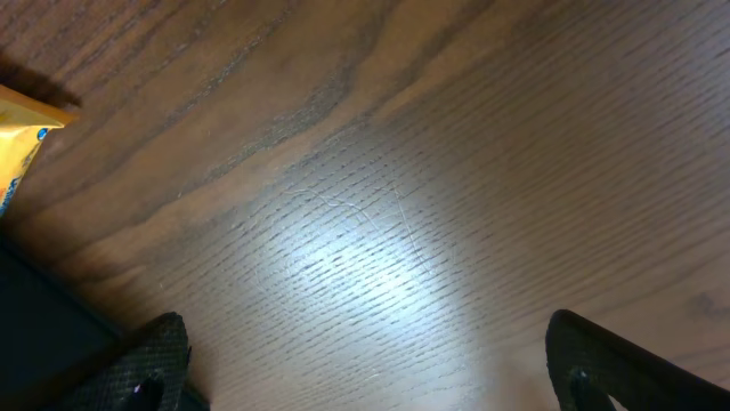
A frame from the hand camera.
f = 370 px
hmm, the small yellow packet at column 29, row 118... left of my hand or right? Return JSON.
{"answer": "left"}
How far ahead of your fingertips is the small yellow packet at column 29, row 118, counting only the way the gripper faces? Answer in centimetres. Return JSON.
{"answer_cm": 6.8}
